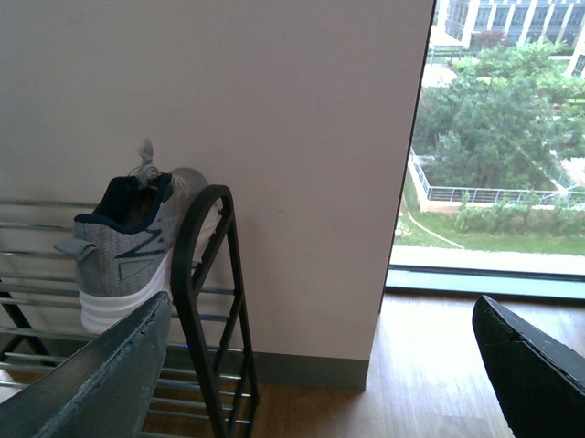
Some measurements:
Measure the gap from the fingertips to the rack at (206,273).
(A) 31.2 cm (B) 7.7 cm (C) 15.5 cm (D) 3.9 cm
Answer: (A)
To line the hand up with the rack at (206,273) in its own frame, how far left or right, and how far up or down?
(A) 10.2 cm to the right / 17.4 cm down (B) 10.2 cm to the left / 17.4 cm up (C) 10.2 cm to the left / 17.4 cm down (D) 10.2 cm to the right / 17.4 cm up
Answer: (C)
